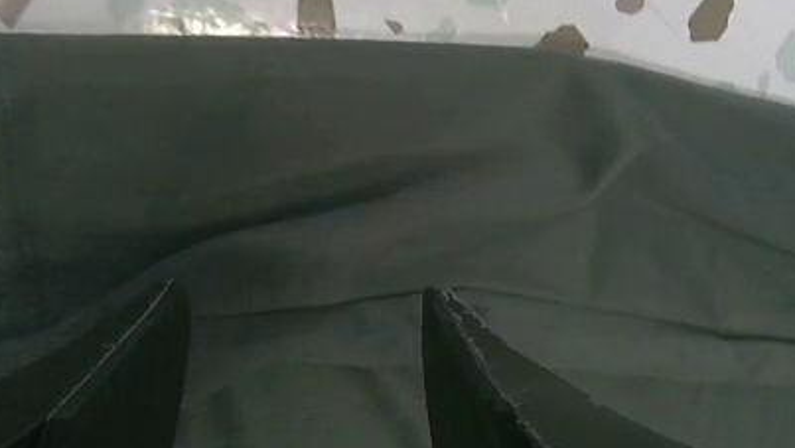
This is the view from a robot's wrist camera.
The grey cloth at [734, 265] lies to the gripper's right.
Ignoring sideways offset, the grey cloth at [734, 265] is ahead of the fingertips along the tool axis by 73 mm.
